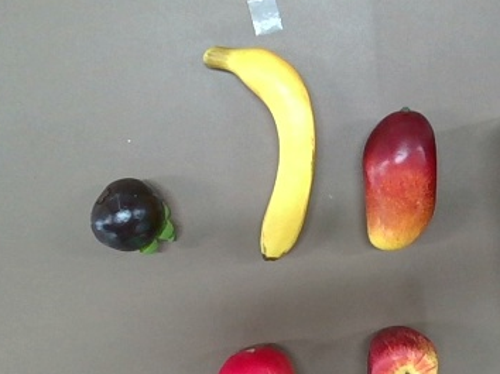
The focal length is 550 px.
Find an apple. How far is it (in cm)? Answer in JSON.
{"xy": [403, 360], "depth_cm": 48.2}
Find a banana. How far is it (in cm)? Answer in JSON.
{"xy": [262, 71], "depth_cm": 45.0}
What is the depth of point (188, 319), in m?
0.527
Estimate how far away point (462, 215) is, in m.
0.516
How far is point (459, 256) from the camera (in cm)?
52.5
